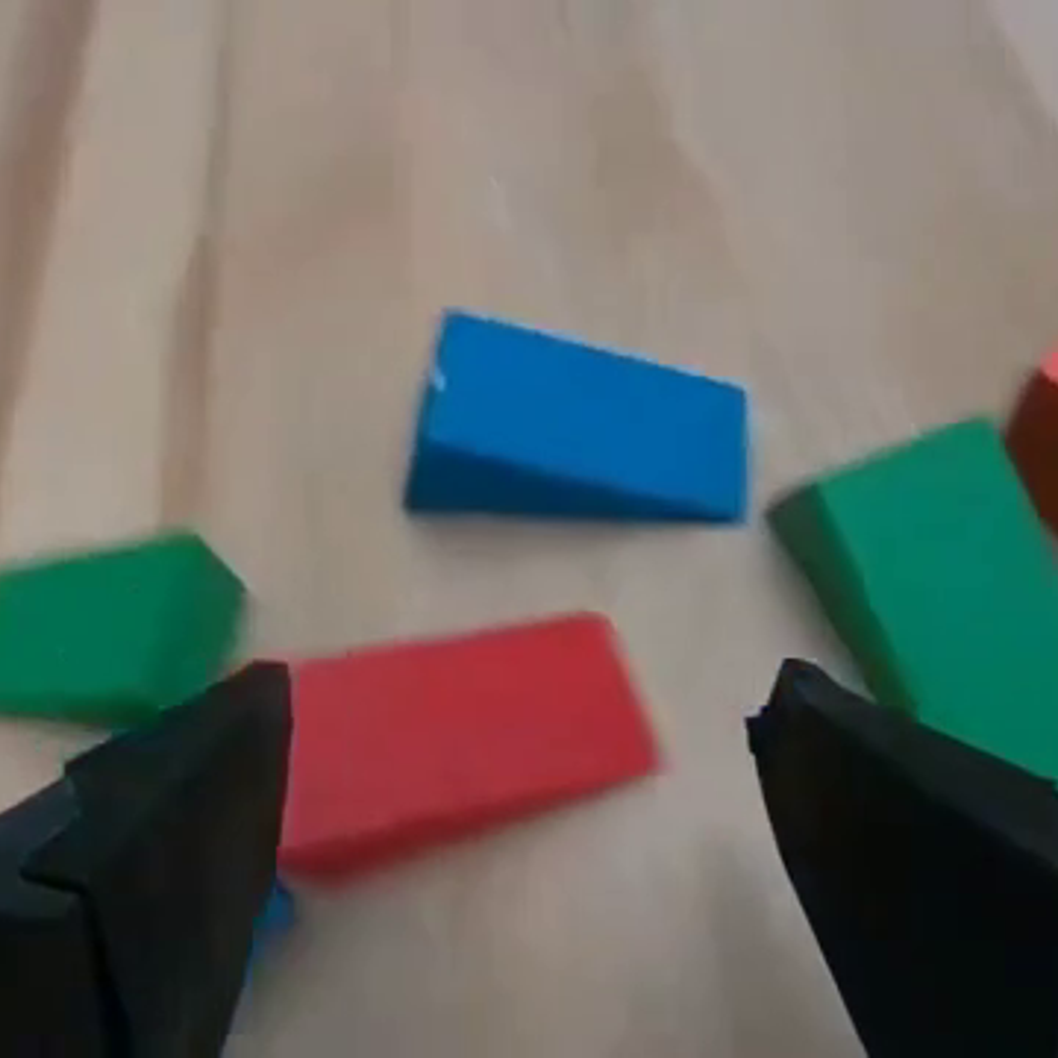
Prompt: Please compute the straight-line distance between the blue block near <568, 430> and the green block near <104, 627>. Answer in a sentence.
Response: The blue block near <568, 430> and the green block near <104, 627> are 0.088 m apart.

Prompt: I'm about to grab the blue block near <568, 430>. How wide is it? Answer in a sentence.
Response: The real width of the blue block near <568, 430> is roughly 0.031 m.

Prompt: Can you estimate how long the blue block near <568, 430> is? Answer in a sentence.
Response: The actual length of the blue block near <568, 430> is close to 0.059 m.

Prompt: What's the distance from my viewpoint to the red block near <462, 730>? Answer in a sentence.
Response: The camera is separated from the red block near <462, 730> by 0.147 m.

